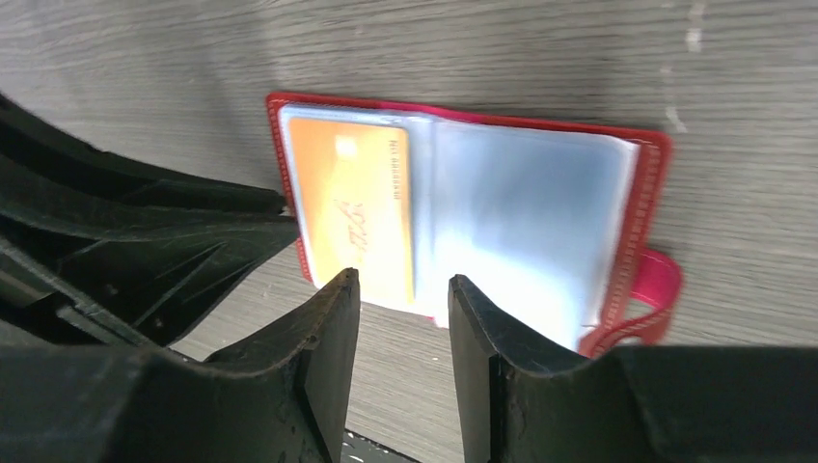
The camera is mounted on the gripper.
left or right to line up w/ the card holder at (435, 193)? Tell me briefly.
Right for the card holder.

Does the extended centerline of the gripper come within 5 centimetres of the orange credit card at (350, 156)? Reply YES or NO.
YES.

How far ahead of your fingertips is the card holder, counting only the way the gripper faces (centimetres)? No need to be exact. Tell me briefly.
Looks like 3 centimetres.

